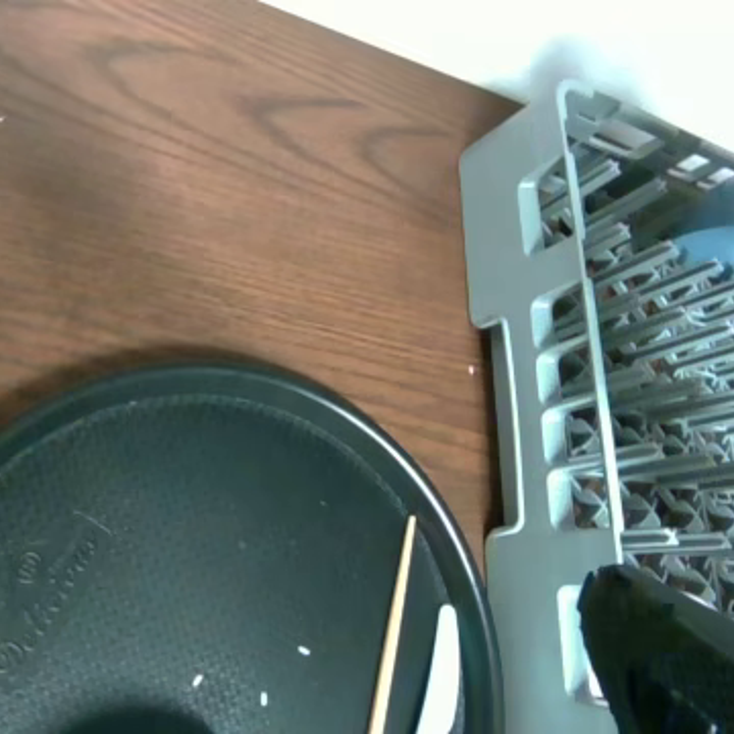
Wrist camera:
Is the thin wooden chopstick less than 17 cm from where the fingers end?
no
